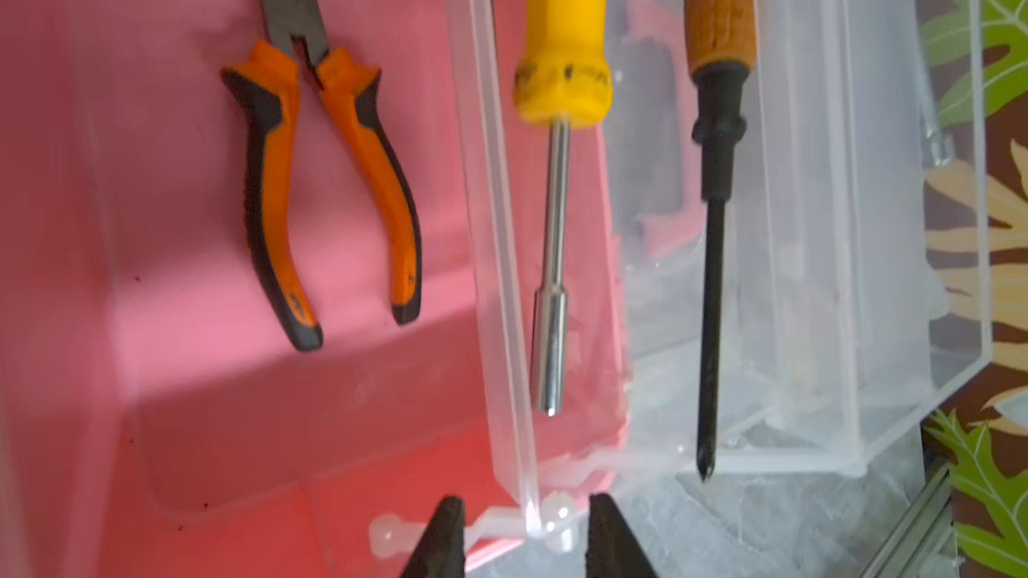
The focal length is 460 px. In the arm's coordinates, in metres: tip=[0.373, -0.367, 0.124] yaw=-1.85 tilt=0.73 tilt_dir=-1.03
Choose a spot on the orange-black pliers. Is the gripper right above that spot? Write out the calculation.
Orange-black pliers: pixel (262, 81)
Where the gripper would land: (382, 409)
Offset right in the image ≈ -0.044 m
Offset up in the image ≈ 0.108 m
Image right, in the arm's axes = (cos(yaw), sin(yaw)) = (cos(-1.85), sin(-1.85)) = (-0.276, -0.961)
Image up, in the arm's axes = (-sin(yaw), cos(yaw)) = (0.961, -0.276)
Move = offset right × image right + offset up × image up = -0.044 × (-0.276, -0.961) + 0.108 × (0.961, -0.276) = (0.116, 0.012) m
New position = tip + move = (0.373, -0.367) + (0.116, 0.012) = (0.489, -0.355) m
Distance to move = √(0.116² + 0.012²) = 0.117 m
Lined up (within 0.02 m)? 0.117 ≥ 0.02, so no
